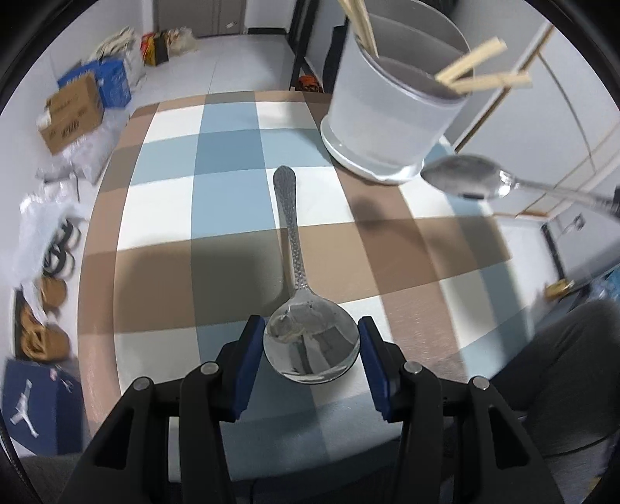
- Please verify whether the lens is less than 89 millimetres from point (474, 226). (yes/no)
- no
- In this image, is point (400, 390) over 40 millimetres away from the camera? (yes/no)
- yes
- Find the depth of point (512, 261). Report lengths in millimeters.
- About 205 millimetres.
